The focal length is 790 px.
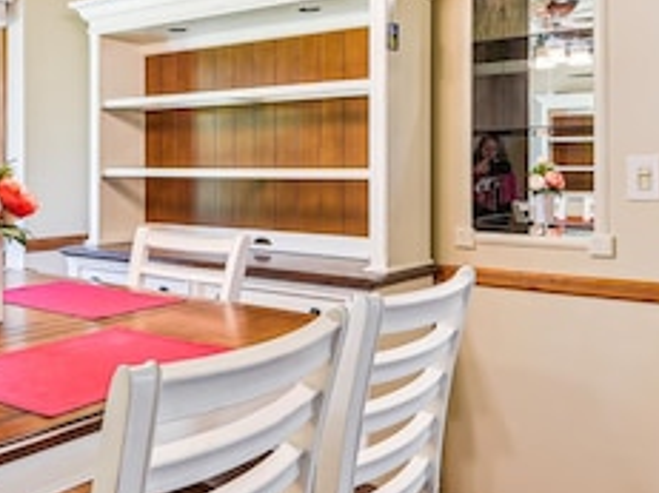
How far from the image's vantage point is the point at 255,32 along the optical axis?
3327mm

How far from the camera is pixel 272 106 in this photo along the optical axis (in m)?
3.34

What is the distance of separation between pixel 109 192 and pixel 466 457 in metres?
1.82

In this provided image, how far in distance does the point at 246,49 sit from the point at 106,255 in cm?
109

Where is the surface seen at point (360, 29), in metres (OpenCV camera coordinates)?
(0.10, -0.85, 3.11)

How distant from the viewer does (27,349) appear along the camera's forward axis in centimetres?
153

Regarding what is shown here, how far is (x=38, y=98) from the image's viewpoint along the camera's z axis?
350cm

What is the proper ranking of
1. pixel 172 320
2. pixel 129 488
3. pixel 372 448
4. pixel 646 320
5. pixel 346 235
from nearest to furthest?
pixel 129 488 < pixel 372 448 < pixel 172 320 < pixel 646 320 < pixel 346 235

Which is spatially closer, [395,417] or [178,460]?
[178,460]

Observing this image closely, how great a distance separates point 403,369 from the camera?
4.60 ft

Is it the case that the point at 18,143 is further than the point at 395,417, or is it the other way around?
the point at 18,143

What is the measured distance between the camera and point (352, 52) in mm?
3135

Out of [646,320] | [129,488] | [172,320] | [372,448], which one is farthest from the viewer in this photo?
[646,320]

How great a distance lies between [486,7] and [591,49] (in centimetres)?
38

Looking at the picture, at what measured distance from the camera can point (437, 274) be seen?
9.79ft

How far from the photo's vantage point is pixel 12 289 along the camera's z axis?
2.16m

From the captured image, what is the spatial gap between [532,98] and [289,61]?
99 cm

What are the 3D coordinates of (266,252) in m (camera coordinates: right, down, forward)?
(-0.26, 0.01, 3.09)

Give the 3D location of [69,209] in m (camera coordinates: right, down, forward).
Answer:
(-1.28, -0.18, 3.72)

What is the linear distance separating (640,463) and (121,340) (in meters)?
1.76

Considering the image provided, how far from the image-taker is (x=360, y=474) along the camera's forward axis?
1.38 m

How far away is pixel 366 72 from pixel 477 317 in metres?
1.00

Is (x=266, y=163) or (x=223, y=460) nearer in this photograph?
(x=223, y=460)
